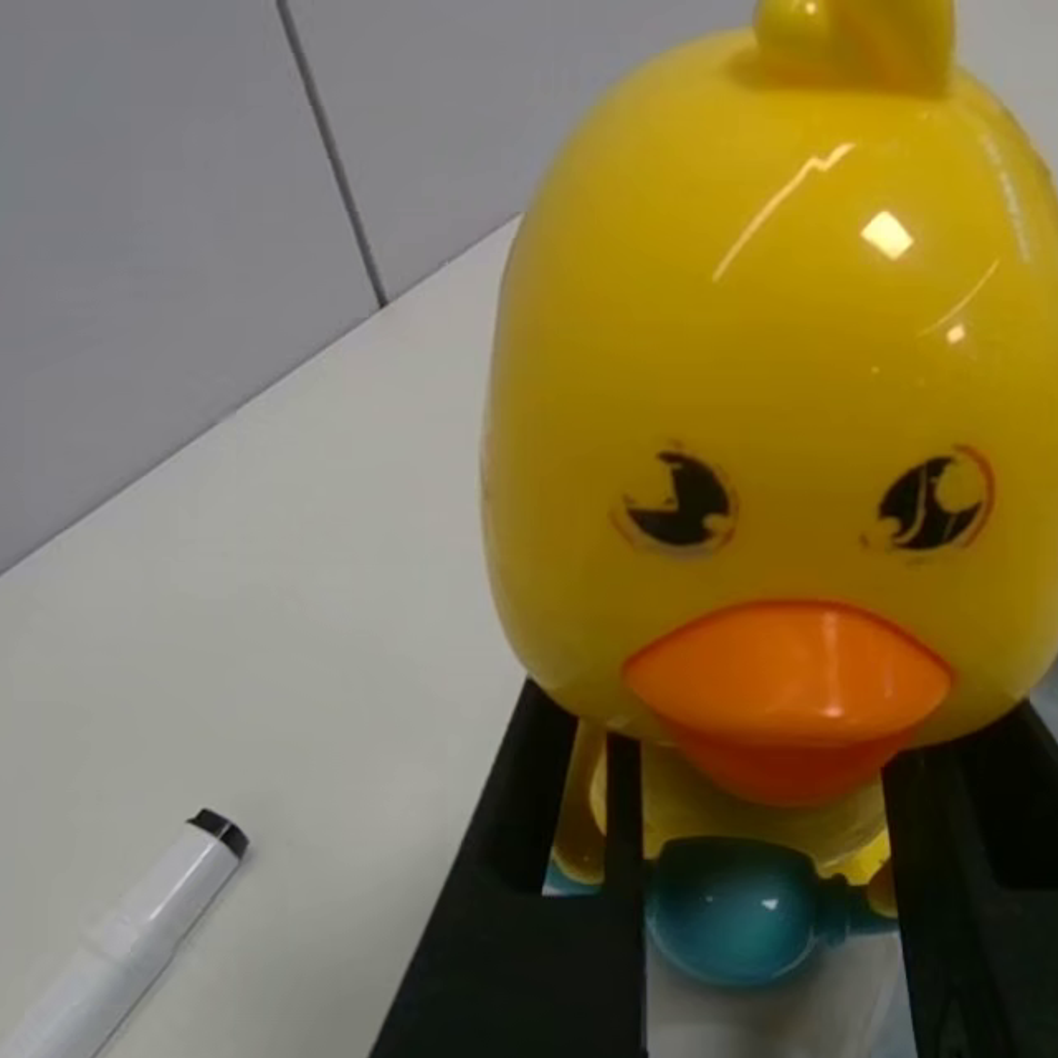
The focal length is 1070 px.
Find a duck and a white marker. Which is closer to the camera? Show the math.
Duck: pixel (784, 381), depth ~ 7.4 cm
White marker: pixel (83, 992), depth ~ 22.0 cm
Compare the depths: 7.4 < 22.0
Closer: duck
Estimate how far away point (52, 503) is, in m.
0.328
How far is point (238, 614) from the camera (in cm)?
30.3
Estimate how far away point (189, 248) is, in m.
0.327
